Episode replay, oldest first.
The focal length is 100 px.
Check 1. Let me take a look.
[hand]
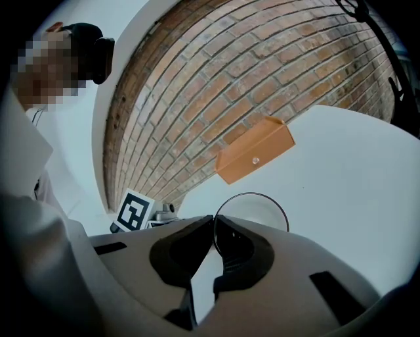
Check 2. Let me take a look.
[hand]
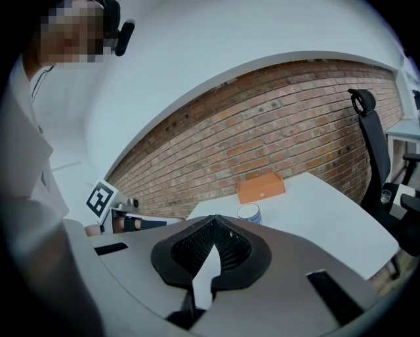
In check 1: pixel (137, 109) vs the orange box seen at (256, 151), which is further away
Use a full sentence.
Measured from the camera, the farther of pixel (137, 109) and the orange box seen at (256, 151) is pixel (137, 109).
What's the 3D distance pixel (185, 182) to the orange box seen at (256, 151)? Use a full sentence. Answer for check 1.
The distance separating pixel (185, 182) and the orange box seen at (256, 151) is roughly 43.4 cm.
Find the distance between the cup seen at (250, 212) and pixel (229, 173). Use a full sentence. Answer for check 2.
The vector from the cup seen at (250, 212) to pixel (229, 173) has a length of 35.6 cm.
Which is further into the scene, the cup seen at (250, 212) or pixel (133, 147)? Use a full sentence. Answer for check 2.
Between pixel (133, 147) and the cup seen at (250, 212), the one that lies farther from the camera is pixel (133, 147).
